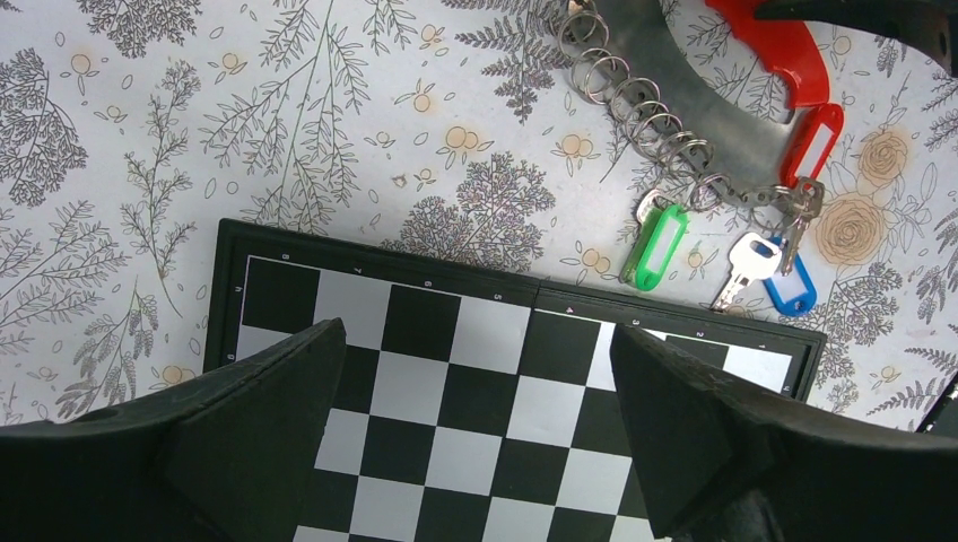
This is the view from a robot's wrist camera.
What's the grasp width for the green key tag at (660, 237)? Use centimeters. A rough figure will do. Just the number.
2
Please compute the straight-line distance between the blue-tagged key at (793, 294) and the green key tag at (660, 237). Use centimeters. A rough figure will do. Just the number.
9
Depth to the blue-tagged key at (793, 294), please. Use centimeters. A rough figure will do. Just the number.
27
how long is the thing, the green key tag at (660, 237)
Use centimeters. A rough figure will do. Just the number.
5
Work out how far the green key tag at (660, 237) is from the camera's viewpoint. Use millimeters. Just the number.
256
